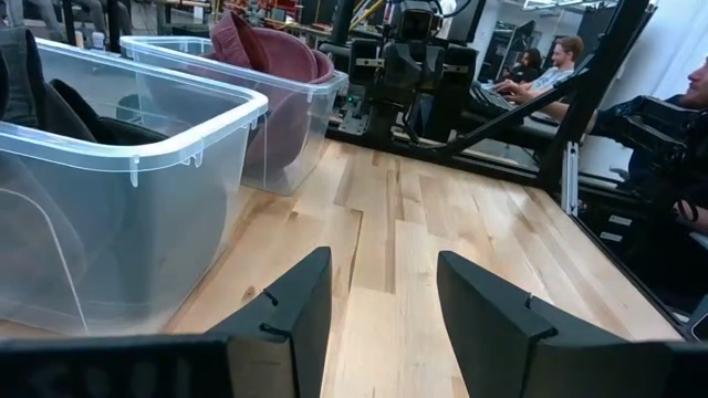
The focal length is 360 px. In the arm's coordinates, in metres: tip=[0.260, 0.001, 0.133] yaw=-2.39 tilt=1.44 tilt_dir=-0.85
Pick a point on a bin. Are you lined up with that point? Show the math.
Bin: at (283, 154)
Spot straight below the gripper: below the picture
Gap right in the picture ≈ -0.082 m
Gap up in the picture ≈ 0.342 m
Picture right, in the arm's axes = (cos(yaw), sin(yaw)) = (cos(-2.39), sin(-2.39)) = (-0.731, -0.683)
Picture up, in the arm's axes = (-sin(yaw), cos(yaw)) = (0.683, -0.731)
Move = gap right × picture right + gap up × picture up = -0.082 × (-0.731, -0.683) + 0.342 × (0.683, -0.731) = (0.294, -0.194) m
Goal = tip + move = (0.260, 0.001) + (0.294, -0.194) = (0.554, -0.193) m
Length of the move = √(0.294² + (-0.194)²) = 0.352 m
Lined up (within 0.02 m)? 0.352 ≥ 0.02, so no
